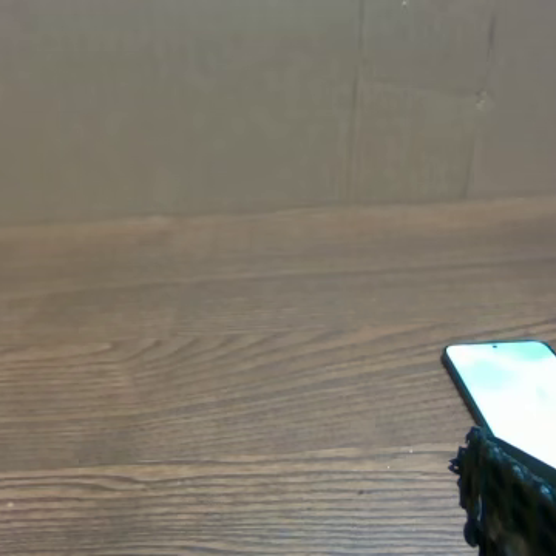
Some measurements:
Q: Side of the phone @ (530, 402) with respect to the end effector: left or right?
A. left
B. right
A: B. right
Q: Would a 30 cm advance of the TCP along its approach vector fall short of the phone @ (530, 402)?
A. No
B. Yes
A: A. No
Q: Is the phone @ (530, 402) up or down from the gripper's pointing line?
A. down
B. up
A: A. down
